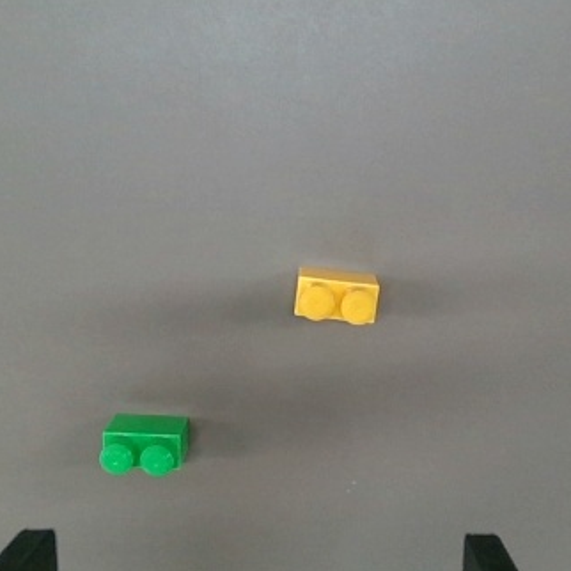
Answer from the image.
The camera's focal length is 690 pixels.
1. Where the green brick at 142,440 is the reference, is the yellow block at 343,297 right or left of it in the photo?
Right
2. With the gripper camera view in mind, would the green brick at 142,440 be narrower than 6 inches?
Yes
3. Assuming the yellow block at 343,297 stays put, should the green brick at 142,440 be carried down or up in the picture to reach it?
Up
4. Is the yellow block at 343,297 wider than a width of 2 inches?
No
